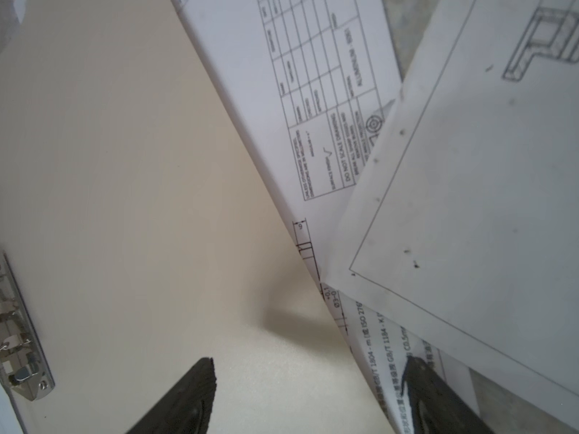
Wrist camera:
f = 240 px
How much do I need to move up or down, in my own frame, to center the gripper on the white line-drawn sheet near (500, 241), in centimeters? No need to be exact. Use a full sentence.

In the tool frame, the up-or-down offset from the tool line to the white line-drawn sheet near (500, 241) is 4cm up.

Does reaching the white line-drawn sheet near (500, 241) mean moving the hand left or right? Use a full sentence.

To center on the white line-drawn sheet near (500, 241), the arm must translate right.

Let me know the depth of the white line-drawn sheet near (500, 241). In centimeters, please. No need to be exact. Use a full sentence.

Looking through the camera, the white line-drawn sheet near (500, 241) is about 9cm away.

